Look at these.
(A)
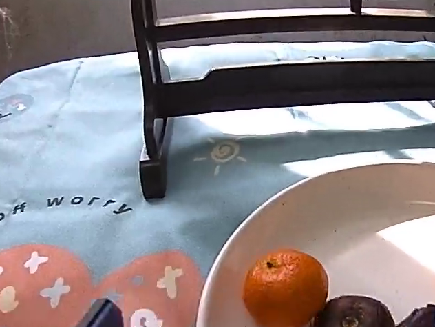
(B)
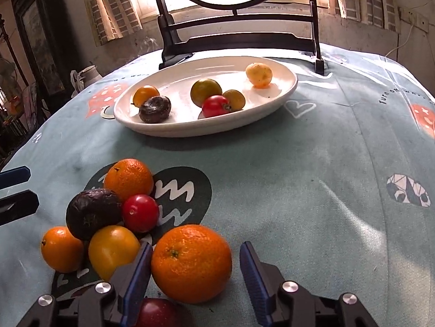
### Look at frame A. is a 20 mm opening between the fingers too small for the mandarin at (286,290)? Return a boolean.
True

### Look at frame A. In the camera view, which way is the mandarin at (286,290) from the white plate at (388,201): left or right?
Left

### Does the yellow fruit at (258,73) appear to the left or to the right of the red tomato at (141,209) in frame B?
Right

